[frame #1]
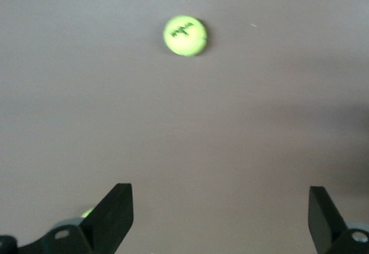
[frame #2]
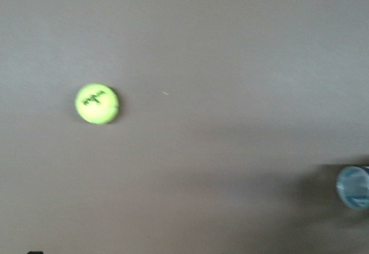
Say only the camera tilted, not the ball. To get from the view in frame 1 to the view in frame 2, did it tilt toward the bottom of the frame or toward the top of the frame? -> toward the top of the frame
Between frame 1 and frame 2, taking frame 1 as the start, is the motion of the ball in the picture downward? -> yes
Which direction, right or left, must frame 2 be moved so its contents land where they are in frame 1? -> right
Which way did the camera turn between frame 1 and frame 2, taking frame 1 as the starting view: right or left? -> right
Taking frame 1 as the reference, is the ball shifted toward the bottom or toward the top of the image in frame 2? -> toward the bottom
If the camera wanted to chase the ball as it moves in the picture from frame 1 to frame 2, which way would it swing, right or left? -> left
